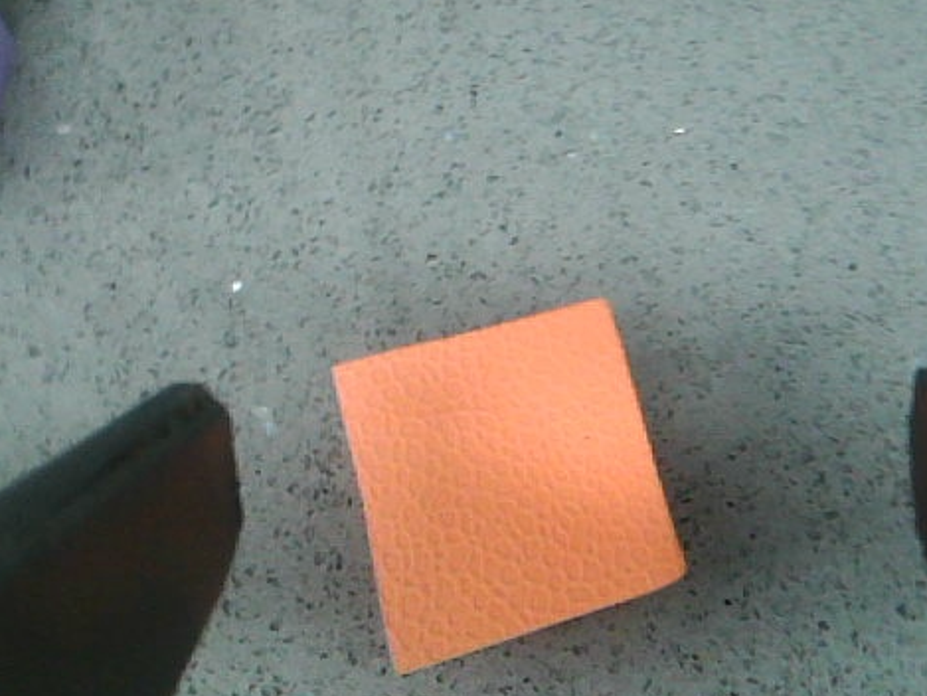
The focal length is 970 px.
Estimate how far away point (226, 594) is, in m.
0.233
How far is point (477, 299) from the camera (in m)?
0.271
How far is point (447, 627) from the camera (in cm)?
17.9
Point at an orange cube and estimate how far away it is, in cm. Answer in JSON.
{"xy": [512, 493], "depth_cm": 18.9}
